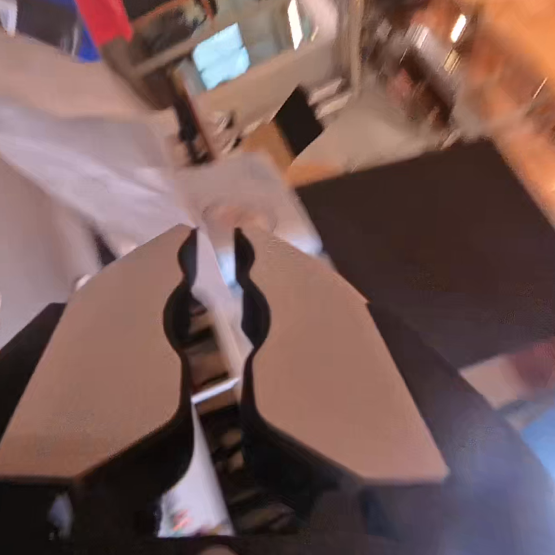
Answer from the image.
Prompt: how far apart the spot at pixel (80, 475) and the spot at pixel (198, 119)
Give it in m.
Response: 2.417 metres

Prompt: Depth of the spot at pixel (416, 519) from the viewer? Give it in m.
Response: 0.063 metres

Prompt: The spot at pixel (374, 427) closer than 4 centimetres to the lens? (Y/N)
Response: N

